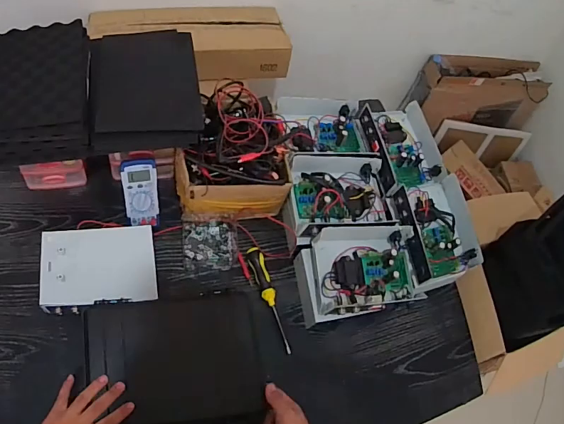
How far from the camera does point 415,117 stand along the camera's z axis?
99.2 cm

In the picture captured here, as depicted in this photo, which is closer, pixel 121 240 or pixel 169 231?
pixel 121 240

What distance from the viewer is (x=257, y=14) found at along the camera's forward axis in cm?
118.4

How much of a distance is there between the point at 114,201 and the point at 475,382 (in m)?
0.888

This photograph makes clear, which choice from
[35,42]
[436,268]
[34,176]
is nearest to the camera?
[35,42]

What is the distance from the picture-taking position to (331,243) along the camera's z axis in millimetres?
821

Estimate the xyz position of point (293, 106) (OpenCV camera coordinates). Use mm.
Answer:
(29, -225, 935)

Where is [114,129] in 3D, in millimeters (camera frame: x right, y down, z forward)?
(-276, -136, 675)

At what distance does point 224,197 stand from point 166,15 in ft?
2.038

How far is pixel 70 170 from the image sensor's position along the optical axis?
0.790 m

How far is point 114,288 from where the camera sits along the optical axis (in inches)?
27.23

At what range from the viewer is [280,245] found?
877 mm

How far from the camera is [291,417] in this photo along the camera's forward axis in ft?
1.928

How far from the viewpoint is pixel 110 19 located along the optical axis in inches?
41.02

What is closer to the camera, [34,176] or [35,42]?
[35,42]

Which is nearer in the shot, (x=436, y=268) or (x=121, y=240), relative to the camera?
(x=121, y=240)

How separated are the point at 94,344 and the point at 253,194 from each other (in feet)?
1.232

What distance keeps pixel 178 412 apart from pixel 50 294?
300 mm

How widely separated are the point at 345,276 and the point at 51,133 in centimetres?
57.4

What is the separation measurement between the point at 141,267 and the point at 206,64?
60.5 cm

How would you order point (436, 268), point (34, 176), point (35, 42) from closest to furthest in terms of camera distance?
point (35, 42) → point (34, 176) → point (436, 268)

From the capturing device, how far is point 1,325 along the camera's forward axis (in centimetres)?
66.2

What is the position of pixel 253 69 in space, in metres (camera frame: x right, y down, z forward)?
(-0.071, -0.390, 1.165)
